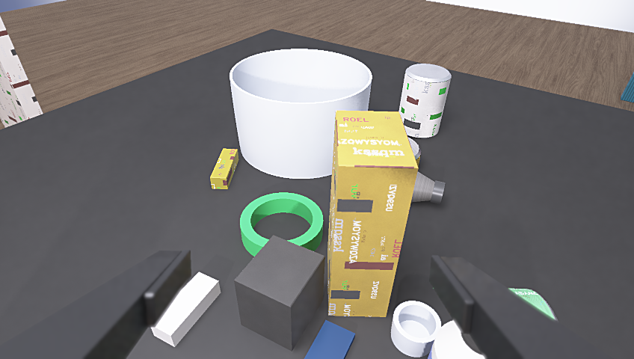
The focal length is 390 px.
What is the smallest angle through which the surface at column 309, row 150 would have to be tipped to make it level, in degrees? 88
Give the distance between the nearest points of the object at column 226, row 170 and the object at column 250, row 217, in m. 0.07
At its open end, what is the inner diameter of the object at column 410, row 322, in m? 0.03
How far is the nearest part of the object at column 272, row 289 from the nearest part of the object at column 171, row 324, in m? 0.04
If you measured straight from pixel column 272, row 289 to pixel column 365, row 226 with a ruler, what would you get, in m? 0.10
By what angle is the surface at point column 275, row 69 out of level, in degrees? 89
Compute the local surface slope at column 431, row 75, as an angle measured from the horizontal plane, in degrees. 1
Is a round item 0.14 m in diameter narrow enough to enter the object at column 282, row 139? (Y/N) Y.
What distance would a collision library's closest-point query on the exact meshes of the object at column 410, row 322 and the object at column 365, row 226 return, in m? 0.01
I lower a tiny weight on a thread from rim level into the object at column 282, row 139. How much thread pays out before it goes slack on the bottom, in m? 0.12
